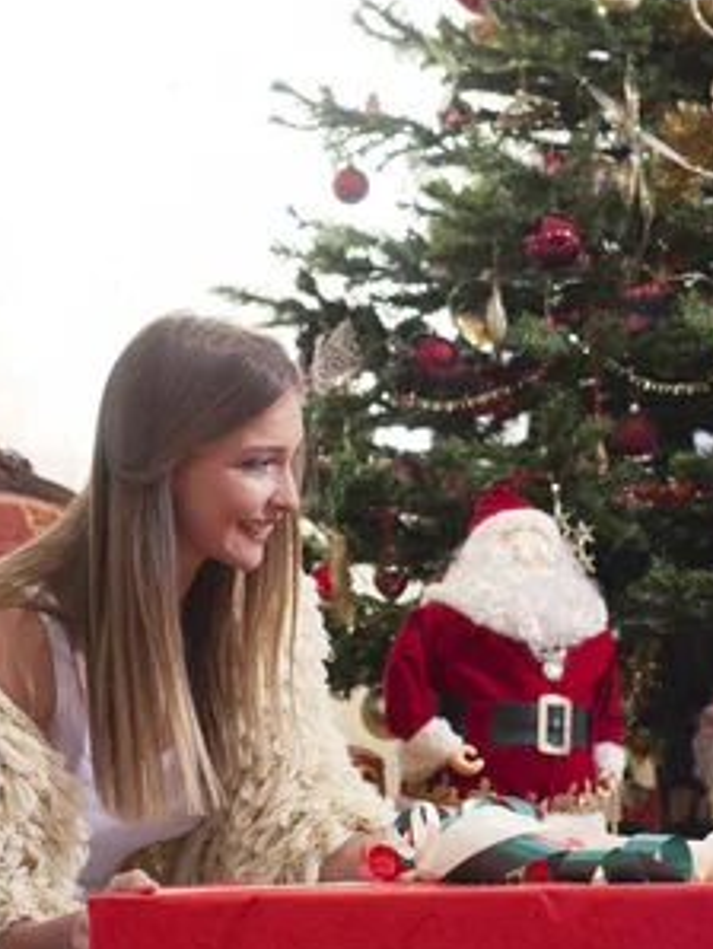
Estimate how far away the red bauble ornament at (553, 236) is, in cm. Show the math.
Edge pixels: (525, 241), (582, 241)
Actual size ~ 9.6 cm
Apparent size = 582 - 525 = 57 px
Focal length ~ 2760 px
Distance = focal length * actual size / apparent size = 2760 * 9.6 / 57 = 464.8 cm
